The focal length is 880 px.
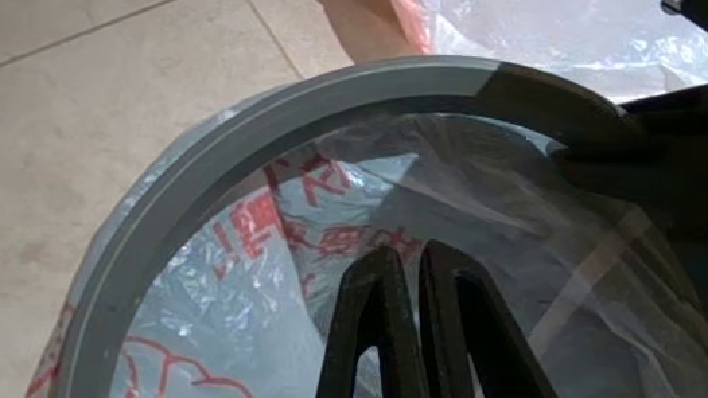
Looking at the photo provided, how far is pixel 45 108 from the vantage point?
652 millimetres

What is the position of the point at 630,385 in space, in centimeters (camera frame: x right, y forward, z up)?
(8.8, 27.6, -6.0)

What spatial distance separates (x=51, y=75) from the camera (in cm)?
66.7

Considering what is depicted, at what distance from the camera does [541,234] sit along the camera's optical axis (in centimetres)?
29.3

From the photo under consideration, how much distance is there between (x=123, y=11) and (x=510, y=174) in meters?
0.489

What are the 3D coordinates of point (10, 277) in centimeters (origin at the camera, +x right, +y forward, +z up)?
(-23.4, 58.6, -5.4)

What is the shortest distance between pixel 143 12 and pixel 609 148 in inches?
19.65

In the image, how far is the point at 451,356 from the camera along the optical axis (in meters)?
0.103

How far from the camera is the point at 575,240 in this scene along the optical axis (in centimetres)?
29.1

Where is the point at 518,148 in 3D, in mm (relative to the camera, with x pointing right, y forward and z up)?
(54, 299, 16)

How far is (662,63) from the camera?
0.653 m

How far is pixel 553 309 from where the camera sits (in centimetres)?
29.0

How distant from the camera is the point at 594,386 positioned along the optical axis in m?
0.278

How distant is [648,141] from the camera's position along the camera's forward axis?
0.301 metres
